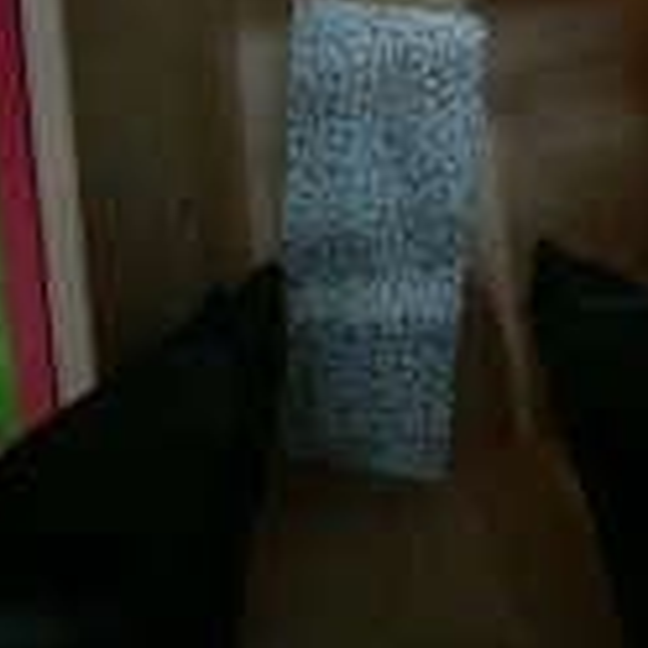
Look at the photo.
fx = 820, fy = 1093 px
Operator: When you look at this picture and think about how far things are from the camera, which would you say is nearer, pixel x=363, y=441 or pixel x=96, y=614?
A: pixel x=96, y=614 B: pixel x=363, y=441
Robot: A
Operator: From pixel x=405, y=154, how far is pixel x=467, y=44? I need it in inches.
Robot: 0.8 inches.
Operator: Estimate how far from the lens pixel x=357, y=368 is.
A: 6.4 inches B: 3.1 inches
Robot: A
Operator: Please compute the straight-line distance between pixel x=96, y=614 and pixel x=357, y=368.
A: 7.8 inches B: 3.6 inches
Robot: B
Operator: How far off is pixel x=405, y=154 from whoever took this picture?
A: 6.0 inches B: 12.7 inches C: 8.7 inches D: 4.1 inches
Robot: A
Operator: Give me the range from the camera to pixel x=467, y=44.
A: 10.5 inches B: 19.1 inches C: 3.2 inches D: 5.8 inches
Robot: D
